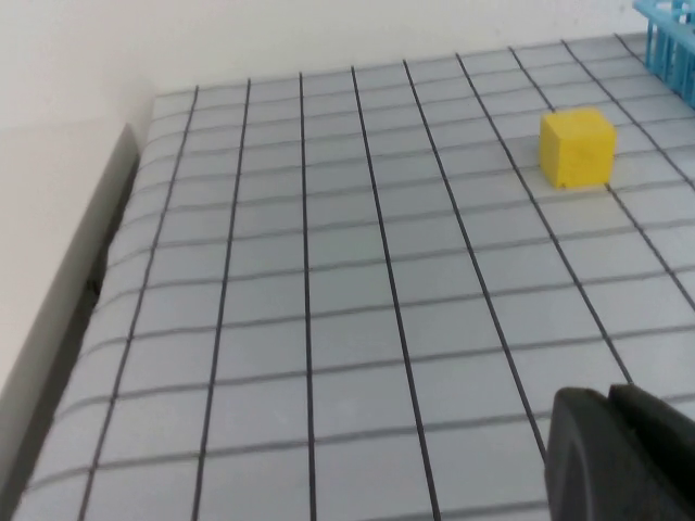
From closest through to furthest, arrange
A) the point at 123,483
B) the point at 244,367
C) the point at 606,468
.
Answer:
the point at 606,468 < the point at 123,483 < the point at 244,367

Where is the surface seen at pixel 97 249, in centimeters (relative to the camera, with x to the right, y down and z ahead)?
(-20.8, -1.5, 54.6)

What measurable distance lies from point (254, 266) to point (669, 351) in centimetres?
24.0

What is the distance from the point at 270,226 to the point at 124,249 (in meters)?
0.101

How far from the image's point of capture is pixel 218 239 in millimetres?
447

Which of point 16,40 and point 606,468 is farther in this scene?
point 16,40

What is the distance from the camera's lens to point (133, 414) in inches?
13.12

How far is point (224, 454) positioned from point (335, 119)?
345 millimetres

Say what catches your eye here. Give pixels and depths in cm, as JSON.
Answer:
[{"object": "cube", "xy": [576, 148], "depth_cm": 43.1}]

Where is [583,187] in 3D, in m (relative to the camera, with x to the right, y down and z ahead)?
(0.158, -0.054, 0.450)

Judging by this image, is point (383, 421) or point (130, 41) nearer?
point (383, 421)

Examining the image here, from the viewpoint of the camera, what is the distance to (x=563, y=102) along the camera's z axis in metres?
0.553

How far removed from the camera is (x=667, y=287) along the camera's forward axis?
0.365 meters

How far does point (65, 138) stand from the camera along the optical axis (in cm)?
65.5

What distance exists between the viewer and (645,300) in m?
0.359

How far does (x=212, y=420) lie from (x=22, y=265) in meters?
0.249

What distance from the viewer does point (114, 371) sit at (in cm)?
36.0

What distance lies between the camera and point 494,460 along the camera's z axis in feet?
0.953
